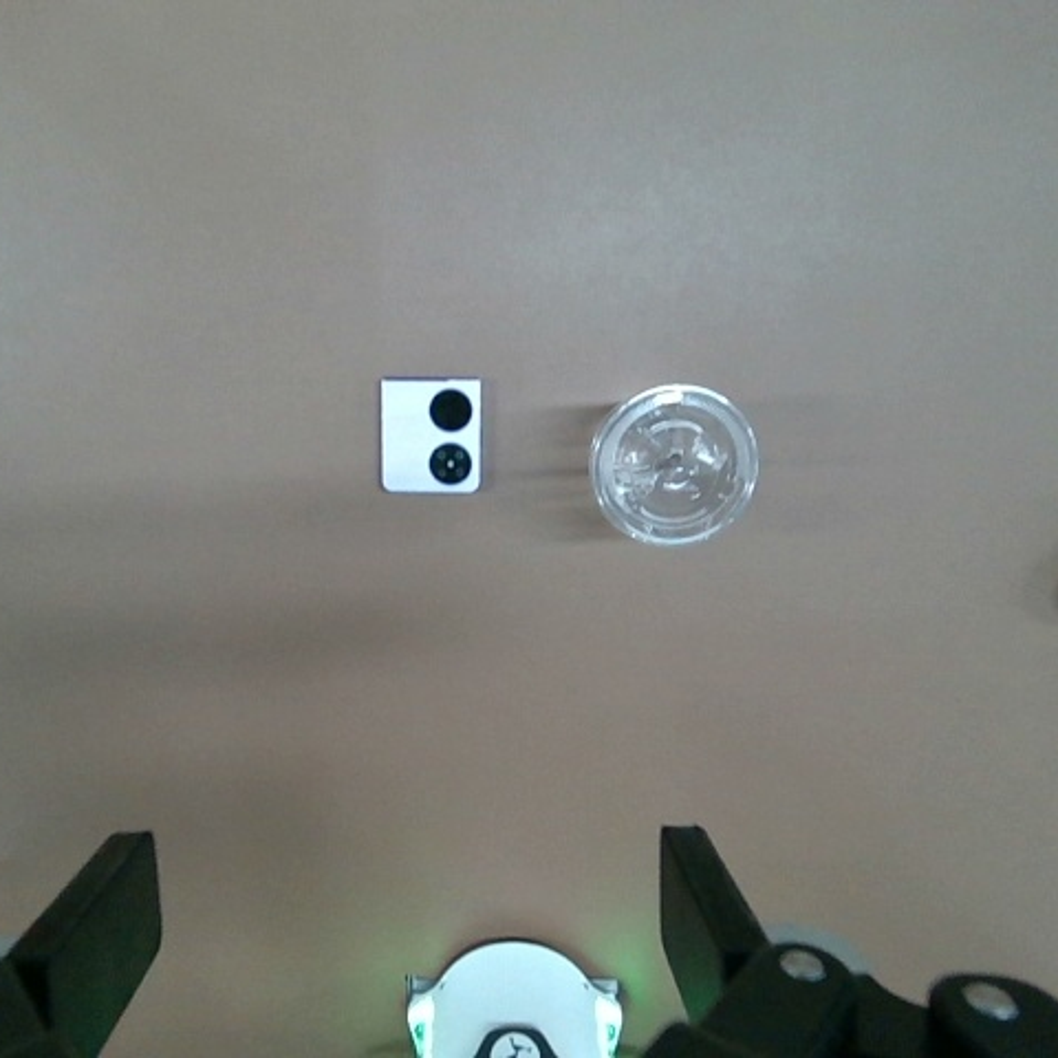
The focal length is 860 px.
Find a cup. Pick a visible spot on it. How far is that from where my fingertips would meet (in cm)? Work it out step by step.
Where the fingertips would meet: pixel (409, 843), depth ≈ 16.4 cm
Cup: pixel (673, 466), depth ≈ 51.8 cm
Forward = object depth - fingertip depth = 51.8 - 16.4 = 35.4 cm
Right of the fingertips ≈ 13.7 cm
Down from the fingertips ≈ -10.0 cm
Straight-line distance = √(forward² + right² + down²) = √(35.4² + 13.7² + (-10.0)²) = 39.3 cm
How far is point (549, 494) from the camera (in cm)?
65.3
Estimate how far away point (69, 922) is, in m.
0.12
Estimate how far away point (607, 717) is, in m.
0.69
